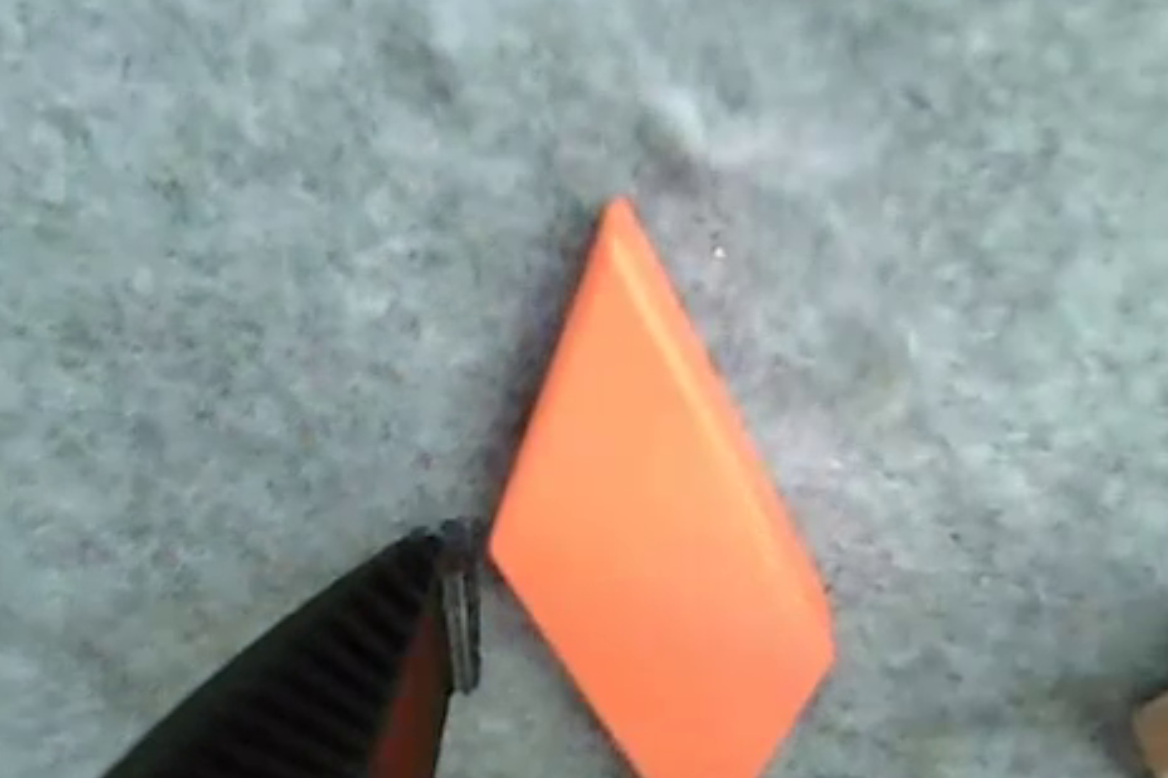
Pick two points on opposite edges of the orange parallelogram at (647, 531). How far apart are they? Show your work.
Real size ≈ 2.6 cm
Edge pixels: (519, 599), (767, 469)
Size in pixels = √((767 - 519)² + (599 - 469)²) = 280 px
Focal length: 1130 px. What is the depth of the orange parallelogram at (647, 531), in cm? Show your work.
Depth = focal length · real size / size in pixels = 1130 · 2.6 / 280 = 10.5 cm
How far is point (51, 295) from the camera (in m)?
0.107
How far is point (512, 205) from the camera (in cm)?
9.8
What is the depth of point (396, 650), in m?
0.107
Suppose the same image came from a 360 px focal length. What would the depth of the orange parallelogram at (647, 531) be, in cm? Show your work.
Depth = focal length · real size / size in pixels = 360 · 2.6 / 280 = 3.3 cm
